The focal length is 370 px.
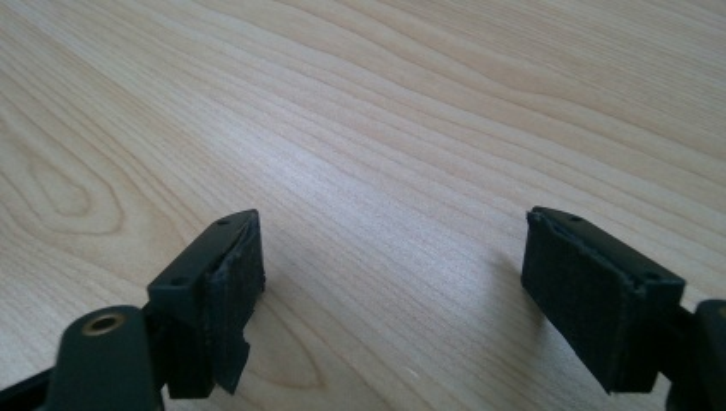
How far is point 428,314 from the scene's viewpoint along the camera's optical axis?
10.1cm

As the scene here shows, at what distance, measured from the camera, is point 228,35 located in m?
0.16

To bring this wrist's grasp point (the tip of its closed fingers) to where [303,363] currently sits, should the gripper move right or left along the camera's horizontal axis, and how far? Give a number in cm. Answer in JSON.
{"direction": "left", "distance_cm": 2.4}

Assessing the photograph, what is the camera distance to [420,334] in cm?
9.9

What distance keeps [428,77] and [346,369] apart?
4.25 inches

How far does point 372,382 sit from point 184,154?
0.315ft

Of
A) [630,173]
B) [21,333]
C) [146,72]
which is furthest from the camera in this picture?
[146,72]

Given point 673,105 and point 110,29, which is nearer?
point 673,105

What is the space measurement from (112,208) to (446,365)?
11.2 cm

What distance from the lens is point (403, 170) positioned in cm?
12.3

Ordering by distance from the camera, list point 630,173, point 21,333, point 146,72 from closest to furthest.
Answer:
1. point 21,333
2. point 630,173
3. point 146,72

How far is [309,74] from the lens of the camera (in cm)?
14.6

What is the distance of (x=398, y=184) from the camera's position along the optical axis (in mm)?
121

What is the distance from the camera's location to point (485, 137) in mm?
129

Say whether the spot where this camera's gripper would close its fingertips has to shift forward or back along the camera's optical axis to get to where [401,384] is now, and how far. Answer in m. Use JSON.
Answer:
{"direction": "back", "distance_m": 0.019}

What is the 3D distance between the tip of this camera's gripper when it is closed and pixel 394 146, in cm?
3.1

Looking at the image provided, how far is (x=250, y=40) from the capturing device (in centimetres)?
15.8

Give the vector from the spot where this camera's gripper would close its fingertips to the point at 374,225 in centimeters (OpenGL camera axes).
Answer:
(-0.5, 0.0, -0.3)

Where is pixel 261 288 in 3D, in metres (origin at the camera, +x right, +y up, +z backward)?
(-0.028, -0.023, -0.104)

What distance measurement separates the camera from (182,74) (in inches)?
5.83

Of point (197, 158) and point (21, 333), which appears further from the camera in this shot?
point (197, 158)

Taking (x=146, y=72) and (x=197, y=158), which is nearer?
(x=197, y=158)

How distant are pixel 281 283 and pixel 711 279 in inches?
4.76

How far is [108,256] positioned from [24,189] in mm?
43

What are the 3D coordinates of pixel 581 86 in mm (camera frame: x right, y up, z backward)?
(84, 45, -141)

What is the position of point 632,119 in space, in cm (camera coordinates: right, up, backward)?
(9.7, 3.1, -13.3)
